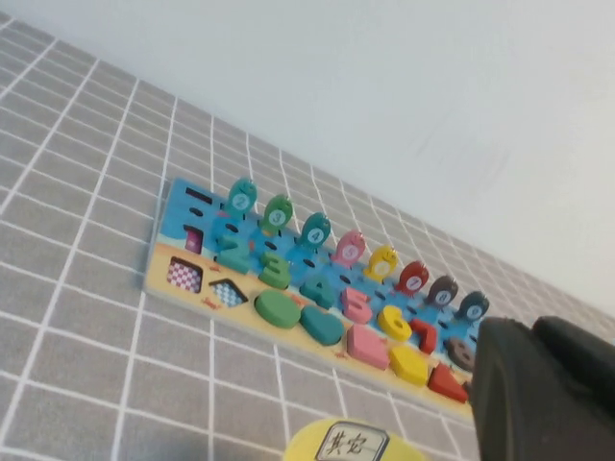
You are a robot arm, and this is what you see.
viewer distance to the point at x=516, y=294: 32.5 inches
the point at x=91, y=24 depth estimate: 27.9 inches
d(the point at x=33, y=333, the point at x=91, y=24): 20.5 inches
the point at x=174, y=79 ↔ the point at x=516, y=294 distance: 21.5 inches
measured depth of the point at x=20, y=122: 19.1 inches
line length the point at x=51, y=332 to the point at x=7, y=314: 0.9 inches
the point at x=174, y=79 distance to camera: 29.5 inches
